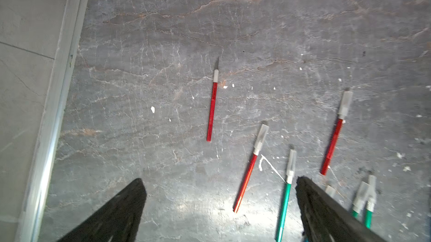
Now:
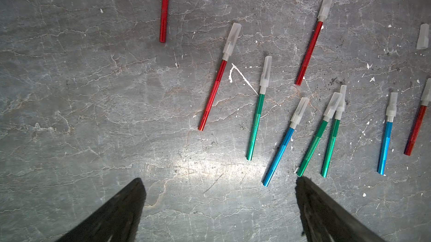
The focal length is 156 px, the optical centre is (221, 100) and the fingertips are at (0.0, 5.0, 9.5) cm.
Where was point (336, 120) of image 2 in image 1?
[367, 211]
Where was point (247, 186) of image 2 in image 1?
out of view
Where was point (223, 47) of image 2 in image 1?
[254, 142]
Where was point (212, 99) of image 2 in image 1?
[245, 186]
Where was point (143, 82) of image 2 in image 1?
[193, 170]
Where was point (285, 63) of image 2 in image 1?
[310, 154]
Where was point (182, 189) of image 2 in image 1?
out of view
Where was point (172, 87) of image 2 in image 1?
[214, 174]
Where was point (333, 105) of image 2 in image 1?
[363, 196]
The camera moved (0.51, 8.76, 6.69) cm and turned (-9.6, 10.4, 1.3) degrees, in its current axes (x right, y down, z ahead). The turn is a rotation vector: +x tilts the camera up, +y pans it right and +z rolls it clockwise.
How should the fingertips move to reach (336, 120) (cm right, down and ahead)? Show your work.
In image 1: (367, 211)
Lens distortion: small, but non-square pixels can throw off triangulation
Estimated depth ≈ 25.5 cm
Right of the camera ≈ 18.8 cm
Down from the camera ≈ 3.0 cm
Offset = (right, down, depth) - fingertips = (18.8, 3.0, 25.5) - (0.0, 5.0, 9.5) = (18.8, -2.0, 16.0) cm
Between the fingers? no
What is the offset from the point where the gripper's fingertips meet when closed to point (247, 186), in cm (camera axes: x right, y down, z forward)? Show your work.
In image 1: out of view, so can't triangulate
Estimated depth ≈ 24.0 cm
Right of the camera ≈ 4.1 cm
Down from the camera ≈ 12.4 cm
Offset = (right, down, depth) - fingertips = (4.1, 12.4, 24.0) - (0.0, 5.0, 9.5) = (4.1, 7.4, 14.5) cm
Between the fingers? no
